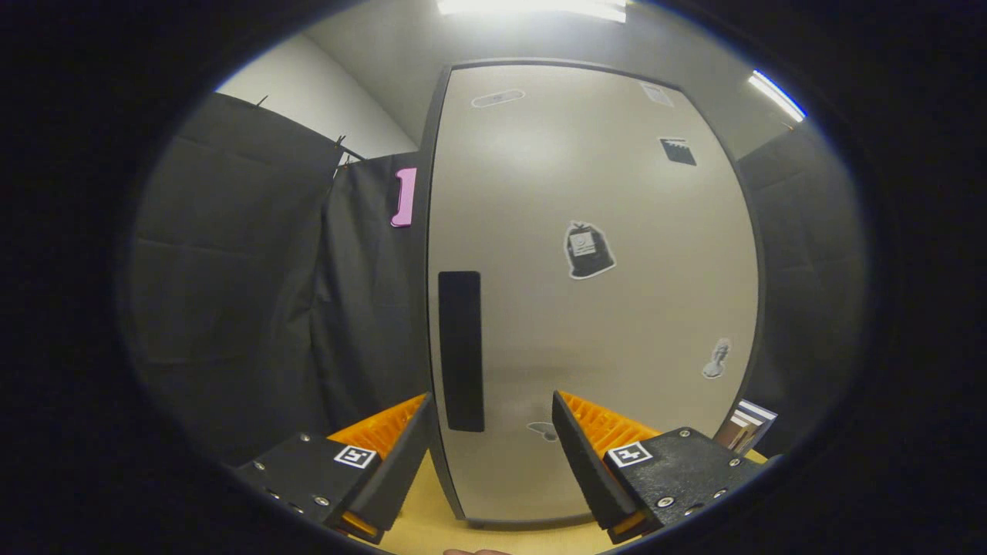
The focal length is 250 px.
To bring the black rectangular handle seen at <460, 341> to the small square black-and-white marker tag seen at <632, 453>, should the robot move it toward the left or the right side of the image?
=> right
The small square black-and-white marker tag seen at <632, 453> remains still. In the picture, must the black rectangular handle seen at <460, 341> travel down or up to get to it?
=> down
Is the width of the black rectangular handle seen at <460, 341> larger than 0.8 in? (Y/N)
=> Y
Where the dark bag-shaped sticker seen at <587, 251> currently is, that's where the black rectangular handle seen at <460, 341> should go; what's the move in the camera's left/right, up/down and forward/back directions? [inches]
=> right by 3.7 in, up by 3.0 in, forward by 0.0 in
